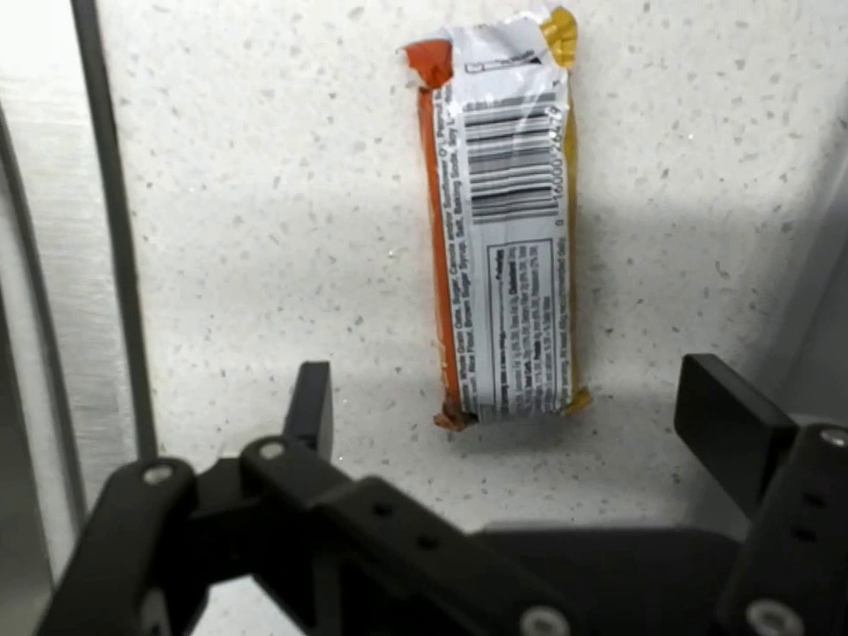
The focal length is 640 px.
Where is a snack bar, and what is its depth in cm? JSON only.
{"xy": [506, 238], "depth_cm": 17.7}
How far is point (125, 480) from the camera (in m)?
0.106
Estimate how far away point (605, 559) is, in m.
0.088
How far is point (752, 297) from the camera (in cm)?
20.4
